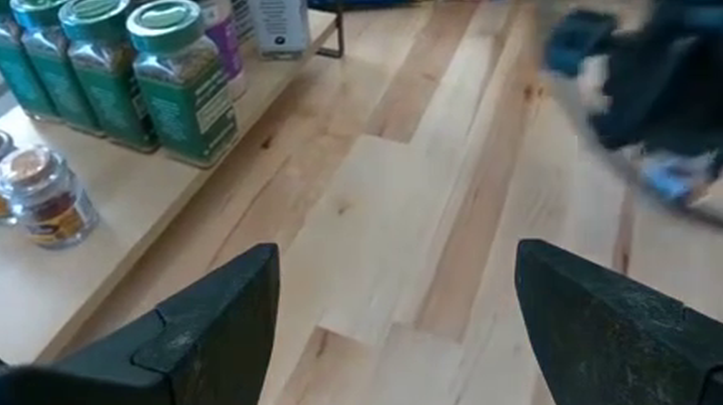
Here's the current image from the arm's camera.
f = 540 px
**In this picture, how far from the camera is the green-lidded jar at pixel (179, 71)? Report lengths in inches. Leave out the unit.**
12.7

**In this picture, how far from the camera is the green-labelled jar at pixel (38, 2)? Report lengths in inches. Leave out the unit.**
13.5

**What's the actual width across the green-lidded jar at pixel (179, 71)? Report lengths in inches. Leave out the unit.**
2.0

**Compute the real length of the green-lidded jar at pixel (179, 71). Report lengths in inches. Leave out the unit.**
4.3

